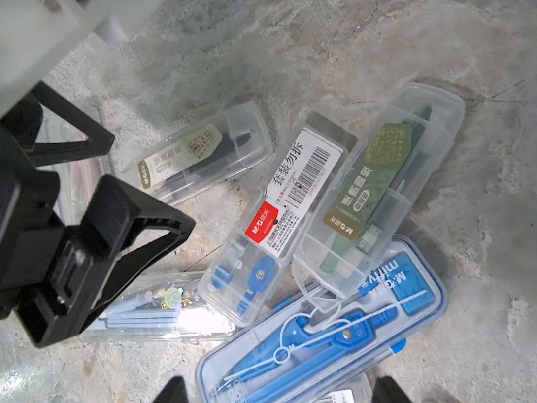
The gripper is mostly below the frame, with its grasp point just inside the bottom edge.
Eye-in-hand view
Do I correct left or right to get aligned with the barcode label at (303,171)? right
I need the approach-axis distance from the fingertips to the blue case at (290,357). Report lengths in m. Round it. roughly 0.08 metres
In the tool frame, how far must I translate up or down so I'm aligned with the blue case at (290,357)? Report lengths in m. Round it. down by 0.08 metres
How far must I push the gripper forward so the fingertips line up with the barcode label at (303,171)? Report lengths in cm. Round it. roughly 14 centimetres
